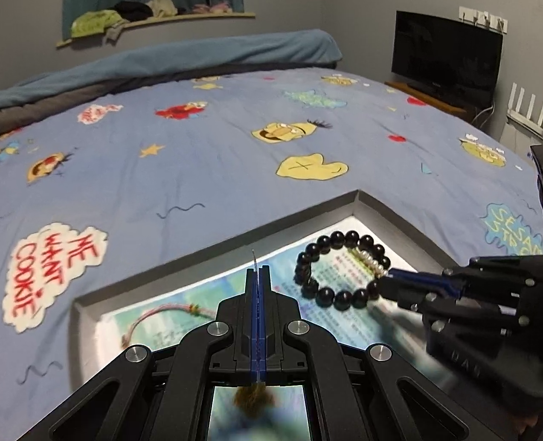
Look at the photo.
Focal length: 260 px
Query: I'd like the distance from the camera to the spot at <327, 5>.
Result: 1759 mm
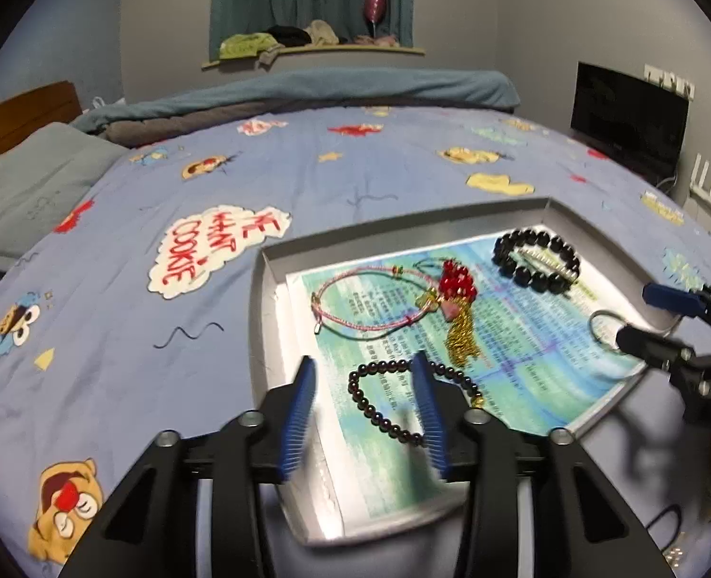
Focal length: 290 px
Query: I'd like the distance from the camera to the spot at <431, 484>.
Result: 110 mm
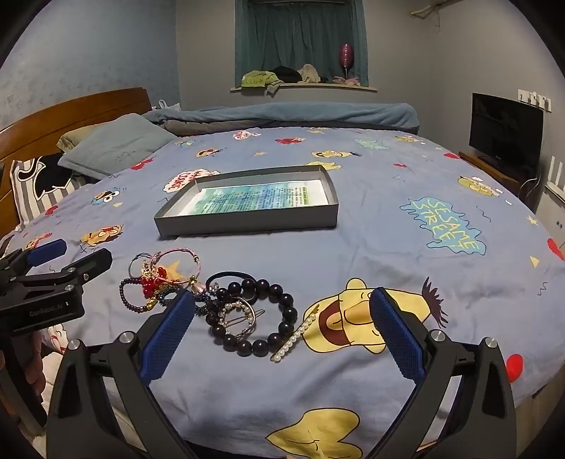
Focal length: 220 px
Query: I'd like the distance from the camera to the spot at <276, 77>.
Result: 1919 mm
